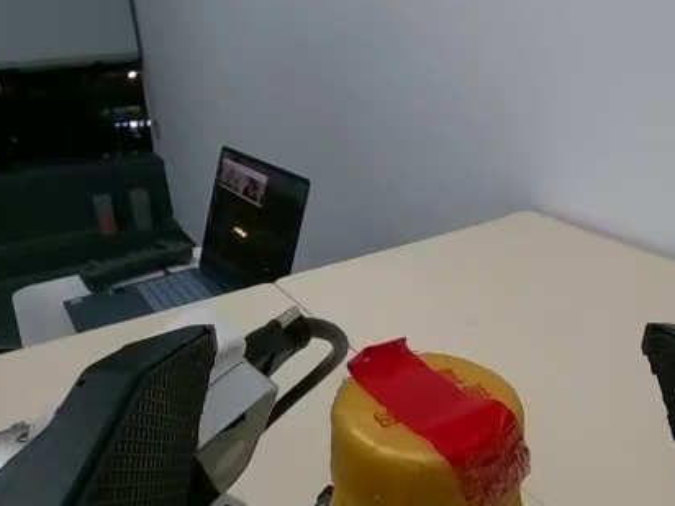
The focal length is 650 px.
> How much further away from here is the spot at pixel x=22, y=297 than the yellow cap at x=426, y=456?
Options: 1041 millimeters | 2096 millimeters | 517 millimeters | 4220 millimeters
1041 millimeters
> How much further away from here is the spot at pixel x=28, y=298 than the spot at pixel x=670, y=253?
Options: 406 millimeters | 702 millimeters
406 millimeters
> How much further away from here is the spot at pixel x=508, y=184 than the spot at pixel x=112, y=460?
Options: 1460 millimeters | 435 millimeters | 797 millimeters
797 millimeters
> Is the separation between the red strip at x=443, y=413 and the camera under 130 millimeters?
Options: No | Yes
Yes
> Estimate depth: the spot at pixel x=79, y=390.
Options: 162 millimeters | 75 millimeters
75 millimeters
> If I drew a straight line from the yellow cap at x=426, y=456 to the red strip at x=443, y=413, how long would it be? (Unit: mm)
8 millimeters
